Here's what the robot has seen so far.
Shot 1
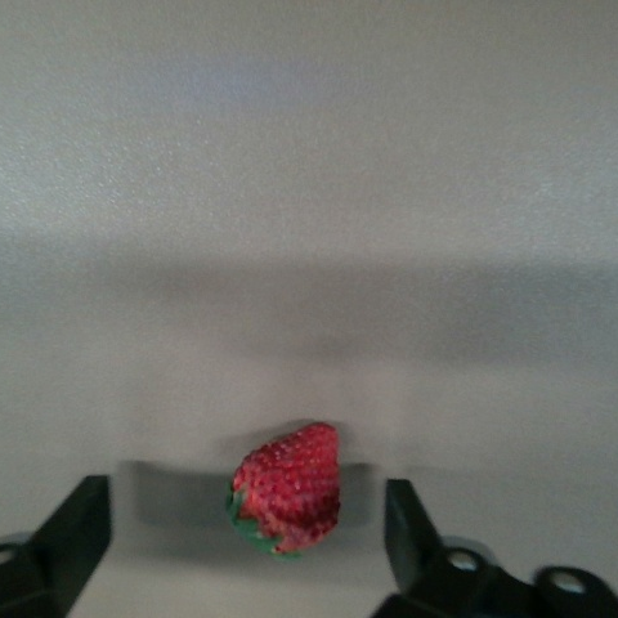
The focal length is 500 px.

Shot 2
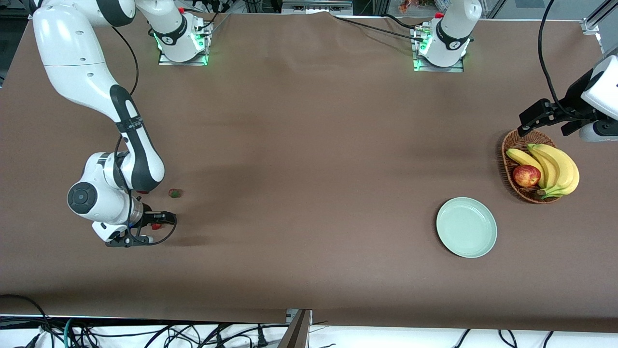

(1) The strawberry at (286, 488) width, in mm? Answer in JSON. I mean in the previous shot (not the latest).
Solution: {"value_mm": 30}
